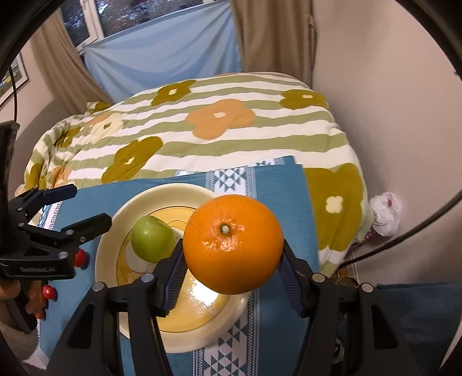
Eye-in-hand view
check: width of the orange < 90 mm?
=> Yes.
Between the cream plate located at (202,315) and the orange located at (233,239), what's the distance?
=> 131 mm.
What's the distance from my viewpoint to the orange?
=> 84 mm.
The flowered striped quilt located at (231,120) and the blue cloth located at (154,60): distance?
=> 1030 mm.
